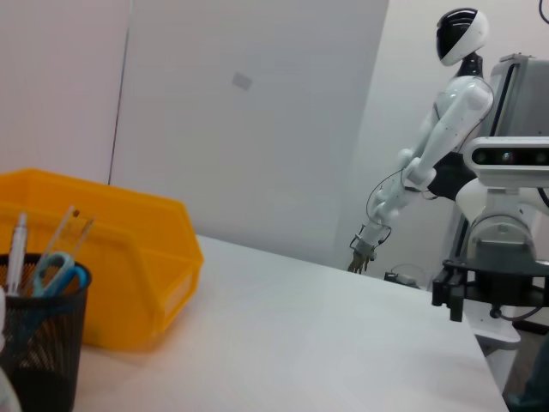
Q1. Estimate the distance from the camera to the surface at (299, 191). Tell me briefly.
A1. I'd say 86.3 centimeters.

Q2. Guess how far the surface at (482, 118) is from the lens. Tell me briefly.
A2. Approximately 181.0 centimeters.

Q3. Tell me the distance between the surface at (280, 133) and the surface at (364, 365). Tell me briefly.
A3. That's roughly 42.1 centimeters.

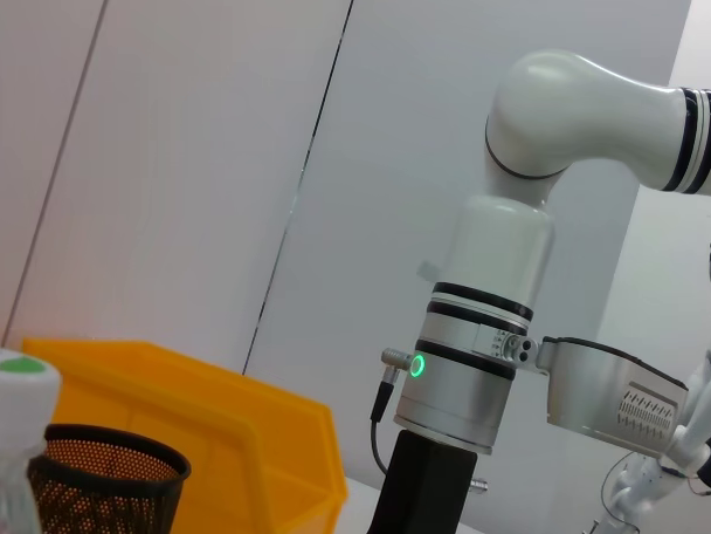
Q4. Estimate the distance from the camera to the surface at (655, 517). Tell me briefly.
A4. I'd say 204.6 centimeters.

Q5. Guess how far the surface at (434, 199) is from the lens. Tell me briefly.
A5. Approximately 86.8 centimeters.

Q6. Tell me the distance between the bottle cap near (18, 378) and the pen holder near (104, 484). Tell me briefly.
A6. That's roughly 18.4 centimeters.

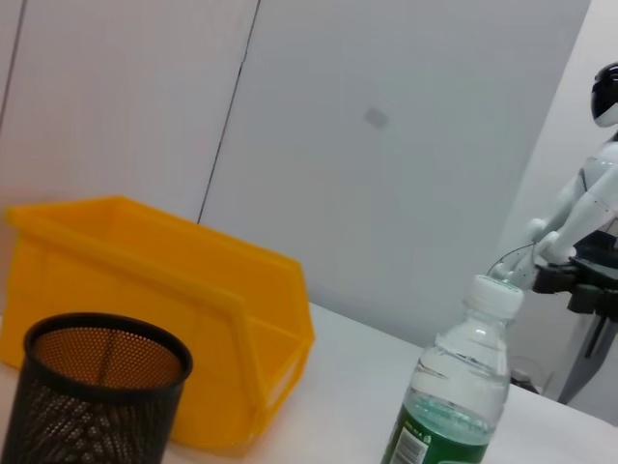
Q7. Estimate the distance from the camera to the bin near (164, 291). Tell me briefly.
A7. I'd say 39.1 centimeters.

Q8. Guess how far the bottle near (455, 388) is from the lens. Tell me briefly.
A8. Approximately 35.2 centimeters.

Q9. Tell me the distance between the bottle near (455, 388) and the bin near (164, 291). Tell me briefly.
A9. That's roughly 19.4 centimeters.

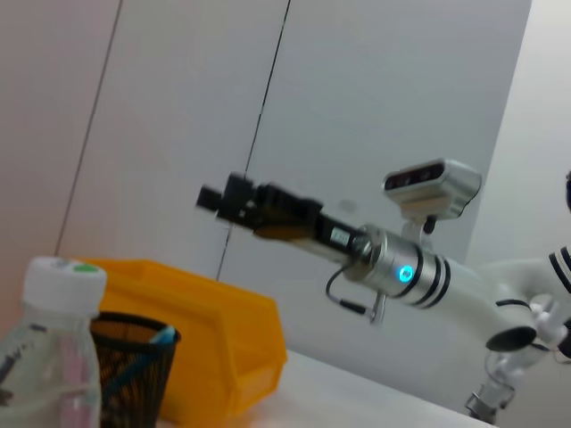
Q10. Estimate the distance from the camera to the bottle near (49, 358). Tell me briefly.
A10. I'd say 22.5 centimeters.

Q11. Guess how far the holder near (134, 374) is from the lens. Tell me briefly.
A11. Approximately 40.4 centimeters.

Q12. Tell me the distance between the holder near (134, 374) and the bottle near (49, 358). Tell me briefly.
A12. That's roughly 18.9 centimeters.

